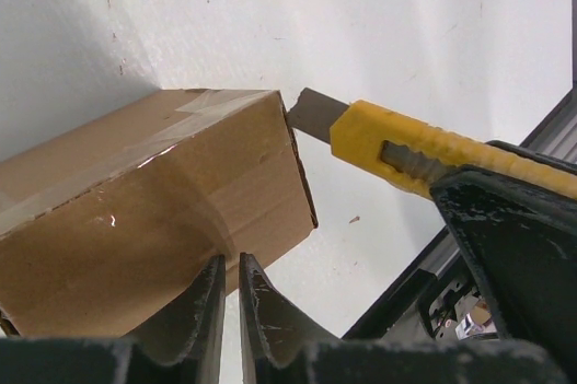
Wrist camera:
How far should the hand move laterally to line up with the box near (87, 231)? Left by 0.040 meters.
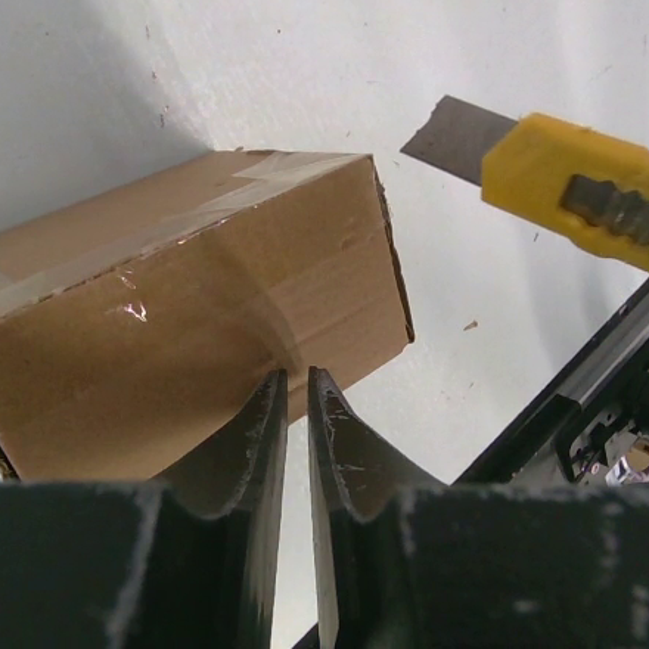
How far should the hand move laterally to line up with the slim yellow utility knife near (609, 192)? Right by 0.062 meters.
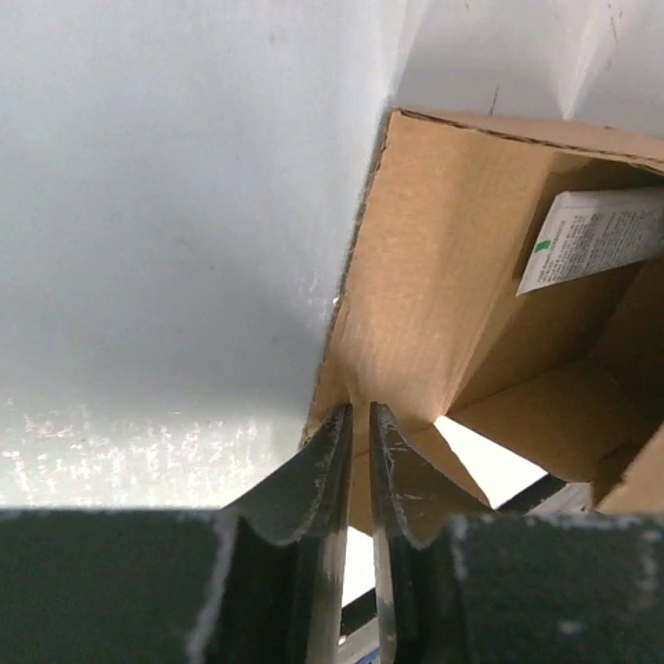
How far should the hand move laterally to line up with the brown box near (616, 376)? Right by 0.118 meters.
